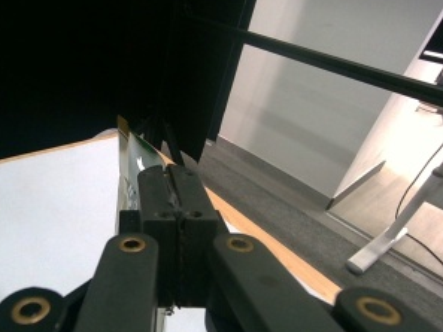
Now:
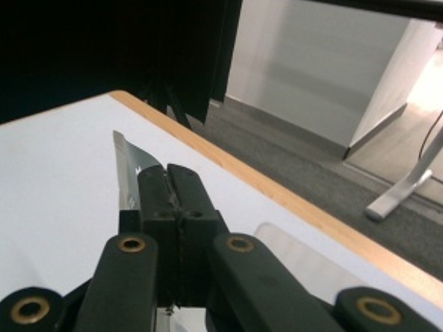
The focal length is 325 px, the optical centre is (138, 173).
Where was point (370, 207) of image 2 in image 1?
[351, 260]
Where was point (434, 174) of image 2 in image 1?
[409, 232]
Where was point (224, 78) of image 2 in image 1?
[219, 118]
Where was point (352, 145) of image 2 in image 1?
[336, 196]
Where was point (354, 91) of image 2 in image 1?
[340, 147]
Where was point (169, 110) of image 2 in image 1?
[164, 146]
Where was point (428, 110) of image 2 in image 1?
[405, 170]
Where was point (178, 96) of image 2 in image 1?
[174, 132]
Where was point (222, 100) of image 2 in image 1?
[215, 140]
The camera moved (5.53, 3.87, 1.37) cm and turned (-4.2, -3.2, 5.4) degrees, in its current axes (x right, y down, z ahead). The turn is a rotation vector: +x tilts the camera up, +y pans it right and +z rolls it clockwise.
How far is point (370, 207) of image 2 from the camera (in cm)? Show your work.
Match in image 1: (351, 260)
Lens distortion: small
Without the rotation = (351, 260) rotated by (4.2, 3.2, -5.4) degrees = (381, 216)
Shift in x = 381 - 370 = 11 px
Pixels from centre = 381 - 138 = 243 px
Depth = (focal length × move right - pixels from centre × move ahead) / shift = (325 × 5.53 - 243 × 1.37) / 11 = (1797.25 - 332.91) / 11 = 1464.34 / 11 = 133.1 cm
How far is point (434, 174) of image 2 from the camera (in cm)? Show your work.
Match in image 1: (409, 232)
Lens distortion: small
Without the rotation = (409, 232) rotated by (4.2, 3.2, -5.4) degrees = (442, 182)
Shift in x = 442 - 434 = 8 px, too small to triangulate
Depth by eye ≈ 155.4 cm
